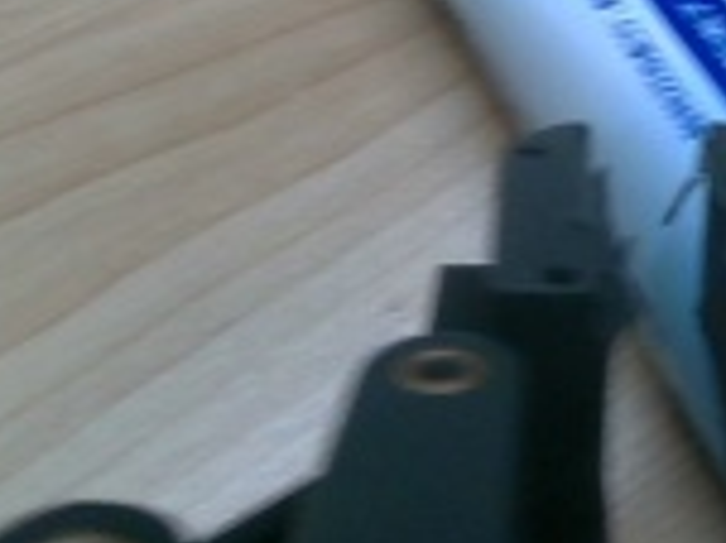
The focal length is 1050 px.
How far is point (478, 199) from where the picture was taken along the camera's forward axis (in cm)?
16.0

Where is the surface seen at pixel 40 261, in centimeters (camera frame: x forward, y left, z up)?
(16.0, 4.4, 0.2)

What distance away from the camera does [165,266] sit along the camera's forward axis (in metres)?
0.16

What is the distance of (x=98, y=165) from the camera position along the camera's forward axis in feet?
0.55

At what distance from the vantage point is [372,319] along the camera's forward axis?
0.15 metres

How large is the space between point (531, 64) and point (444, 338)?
3.00 inches

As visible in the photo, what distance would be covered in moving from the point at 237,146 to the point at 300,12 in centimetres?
2.7

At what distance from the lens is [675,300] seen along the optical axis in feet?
0.39

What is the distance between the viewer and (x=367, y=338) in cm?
15.2

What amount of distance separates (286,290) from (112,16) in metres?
0.06

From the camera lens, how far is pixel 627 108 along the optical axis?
13.1cm

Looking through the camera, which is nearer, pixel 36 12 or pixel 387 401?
pixel 387 401

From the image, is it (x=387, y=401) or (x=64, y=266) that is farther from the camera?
(x=64, y=266)

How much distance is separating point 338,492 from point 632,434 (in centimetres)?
8.6

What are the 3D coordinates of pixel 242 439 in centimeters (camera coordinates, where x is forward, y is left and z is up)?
(14.7, 1.5, -2.2)

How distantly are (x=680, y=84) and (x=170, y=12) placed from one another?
88 millimetres

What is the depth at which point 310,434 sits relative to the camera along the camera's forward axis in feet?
0.48

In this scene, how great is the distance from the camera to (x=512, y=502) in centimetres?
6.4

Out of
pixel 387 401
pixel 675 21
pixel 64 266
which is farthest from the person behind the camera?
pixel 64 266

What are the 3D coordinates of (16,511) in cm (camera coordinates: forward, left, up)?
(14.6, 4.3, -3.0)

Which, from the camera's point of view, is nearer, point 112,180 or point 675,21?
point 675,21

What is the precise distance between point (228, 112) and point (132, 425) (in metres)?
0.05

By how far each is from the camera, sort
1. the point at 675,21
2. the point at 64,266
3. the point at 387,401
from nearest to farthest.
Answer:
the point at 387,401
the point at 675,21
the point at 64,266
